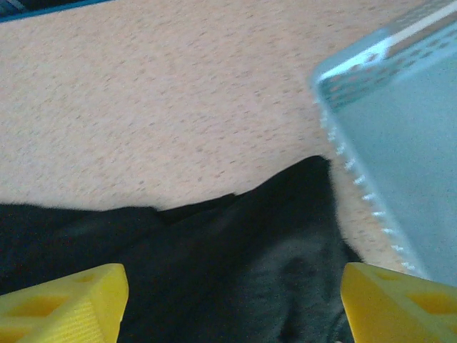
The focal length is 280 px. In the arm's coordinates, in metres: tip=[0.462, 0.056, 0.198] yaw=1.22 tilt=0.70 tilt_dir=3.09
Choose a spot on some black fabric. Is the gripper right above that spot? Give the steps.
Black fabric: at (193, 259)
Spot straight below the gripper: (275, 251)
Gap right in the image ≈ -0.082 m
Gap up in the image ≈ -0.009 m
Image right, in the arm's axes = (cos(yaw), sin(yaw)) = (cos(1.22), sin(1.22)) = (0.344, 0.939)
Image up, in the arm's axes = (-sin(yaw), cos(yaw)) = (-0.939, 0.344)
Move = gap right × image right + gap up × image up = -0.082 × (0.344, 0.939) + (-0.009) × (-0.939, 0.344) = (-0.020, -0.080) m
New position = tip + move = (0.462, 0.056) + (-0.020, -0.080) = (0.442, -0.024) m
Distance to move = √((-0.020)² + (-0.080)²) = 0.082 m
Lined up (within 0.02 m)? 0.082 ≥ 0.02, so no
